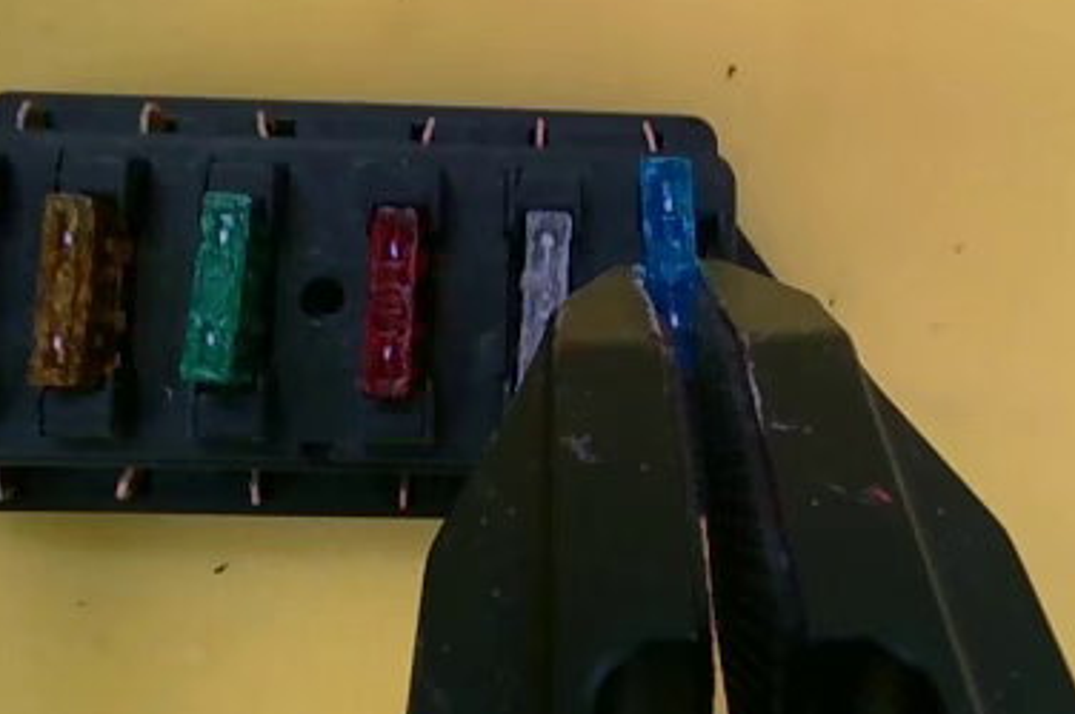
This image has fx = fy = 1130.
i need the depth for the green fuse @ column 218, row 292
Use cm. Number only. 12
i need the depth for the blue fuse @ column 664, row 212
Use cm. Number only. 11
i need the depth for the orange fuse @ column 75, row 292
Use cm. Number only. 12
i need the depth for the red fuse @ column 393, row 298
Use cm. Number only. 12
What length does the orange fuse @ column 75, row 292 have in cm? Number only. 2
